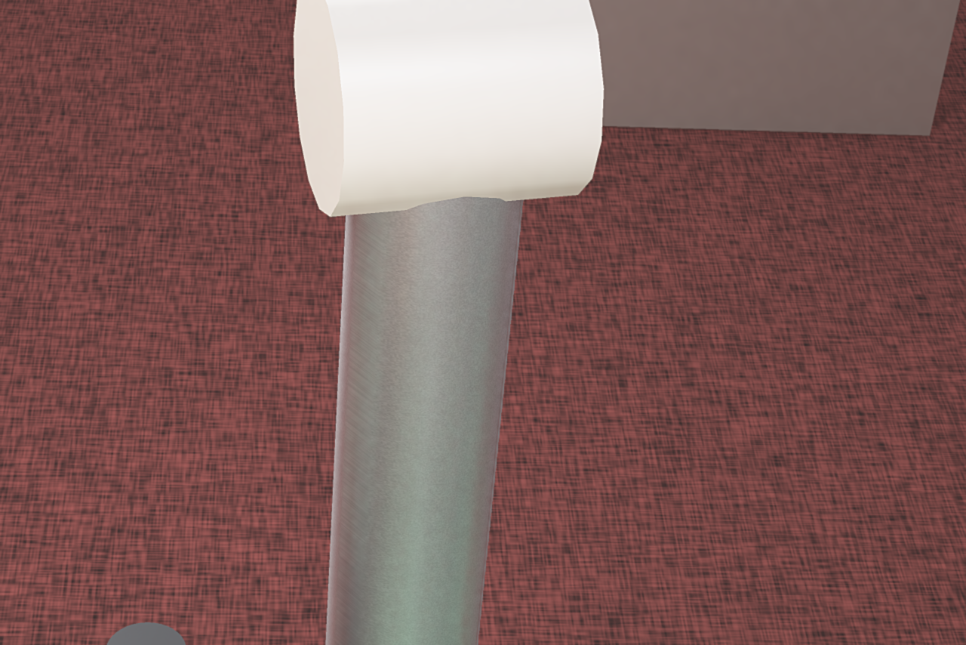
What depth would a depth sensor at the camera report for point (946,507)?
2.37 m
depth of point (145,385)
2.44 m
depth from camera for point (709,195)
2.82 m
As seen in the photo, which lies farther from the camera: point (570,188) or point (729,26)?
Point (729,26)
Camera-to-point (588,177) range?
0.73 m
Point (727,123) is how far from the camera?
2.94 m
